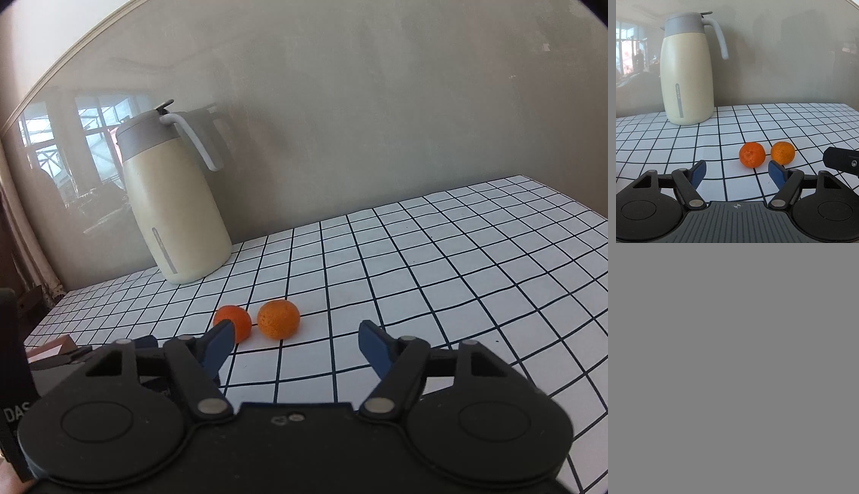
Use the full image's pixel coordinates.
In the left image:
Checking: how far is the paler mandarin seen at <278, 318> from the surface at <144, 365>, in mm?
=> 168 mm
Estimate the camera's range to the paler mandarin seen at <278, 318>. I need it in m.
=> 0.241 m
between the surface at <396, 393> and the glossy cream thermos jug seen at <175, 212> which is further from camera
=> the glossy cream thermos jug seen at <175, 212>
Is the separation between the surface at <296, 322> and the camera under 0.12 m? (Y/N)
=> N
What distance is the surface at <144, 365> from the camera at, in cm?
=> 7.7 cm
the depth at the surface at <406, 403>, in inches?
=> 2.3 in
